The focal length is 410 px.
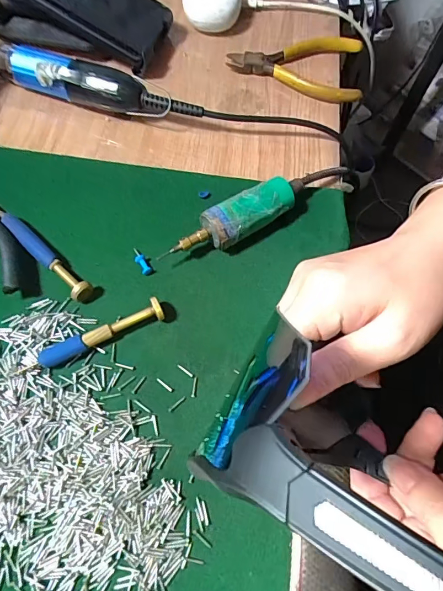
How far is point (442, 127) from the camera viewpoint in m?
1.202

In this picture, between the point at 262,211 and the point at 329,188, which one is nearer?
the point at 262,211

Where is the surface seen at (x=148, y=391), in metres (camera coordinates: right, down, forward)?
(-0.044, 0.058, 0.251)

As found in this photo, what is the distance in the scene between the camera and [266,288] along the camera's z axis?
283 mm

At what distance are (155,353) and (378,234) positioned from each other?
1.063 metres

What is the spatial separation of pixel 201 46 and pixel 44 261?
0.266 metres

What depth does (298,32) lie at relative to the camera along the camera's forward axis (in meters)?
0.408

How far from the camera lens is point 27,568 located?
0.212 m

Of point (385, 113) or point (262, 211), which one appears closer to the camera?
point (262, 211)

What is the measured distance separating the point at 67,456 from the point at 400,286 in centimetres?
19.7

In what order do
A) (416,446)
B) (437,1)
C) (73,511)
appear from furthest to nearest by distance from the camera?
(437,1)
(73,511)
(416,446)

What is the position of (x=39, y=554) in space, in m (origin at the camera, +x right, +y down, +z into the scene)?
(-0.093, 0.133, 0.215)

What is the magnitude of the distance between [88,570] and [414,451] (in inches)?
6.85

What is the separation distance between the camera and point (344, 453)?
20.8 centimetres

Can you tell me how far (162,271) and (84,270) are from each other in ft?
0.176

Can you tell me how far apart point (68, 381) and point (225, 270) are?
124 millimetres

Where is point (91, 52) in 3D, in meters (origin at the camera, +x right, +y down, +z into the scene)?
(-0.115, -0.216, 0.363)

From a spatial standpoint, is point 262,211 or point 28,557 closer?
point 28,557

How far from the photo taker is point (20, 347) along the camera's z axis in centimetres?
25.8

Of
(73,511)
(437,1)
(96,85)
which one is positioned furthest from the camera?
(437,1)

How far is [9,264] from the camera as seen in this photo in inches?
10.50

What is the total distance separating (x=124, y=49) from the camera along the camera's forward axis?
0.344 m

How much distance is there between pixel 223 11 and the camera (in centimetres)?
36.8
